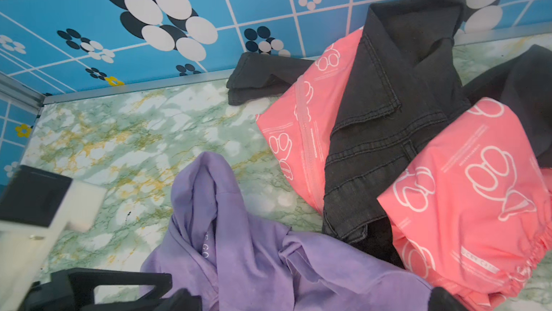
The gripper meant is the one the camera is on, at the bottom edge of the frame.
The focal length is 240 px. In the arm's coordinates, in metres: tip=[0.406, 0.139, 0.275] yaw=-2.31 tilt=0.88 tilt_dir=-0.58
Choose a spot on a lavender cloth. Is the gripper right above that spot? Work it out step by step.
Lavender cloth: pixel (266, 274)
Where the gripper would land: (335, 283)
Gap right in the picture ≈ -0.089 m
Gap up in the picture ≈ 0.007 m
Picture right, in the arm's axes = (cos(yaw), sin(yaw)) = (cos(-2.31), sin(-2.31)) = (-0.674, -0.739)
Picture up, in the arm's axes = (-sin(yaw), cos(yaw)) = (0.739, -0.674)
Move = gap right * picture right + gap up * picture up = -0.089 * (-0.674, -0.739) + 0.007 * (0.739, -0.674) = (0.065, 0.061) m
Goal = tip + move = (0.406, 0.139) + (0.065, 0.061) = (0.471, 0.200) m
Length of the move = sqrt(0.065^2 + 0.061^2) = 0.089 m
Lined up (within 0.02 m)? 0.089 >= 0.02, so no
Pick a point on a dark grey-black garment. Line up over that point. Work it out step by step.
Dark grey-black garment: pixel (264, 76)
Where the gripper would land: (335, 283)
Gap right in the picture ≈ -0.118 m
Gap up in the picture ≈ 0.319 m
Picture right, in the arm's axes = (cos(yaw), sin(yaw)) = (cos(-2.31), sin(-2.31)) = (-0.674, -0.739)
Picture up, in the arm's axes = (-sin(yaw), cos(yaw)) = (0.739, -0.674)
Move = gap right * picture right + gap up * picture up = -0.118 * (-0.674, -0.739) + 0.319 * (0.739, -0.674) = (0.315, -0.128) m
Goal = tip + move = (0.406, 0.139) + (0.315, -0.128) = (0.721, 0.011) m
Length of the move = sqrt(0.315^2 + (-0.128)^2) = 0.340 m
Lined up to begin with (within 0.02 m)? 0.340 >= 0.02, so no
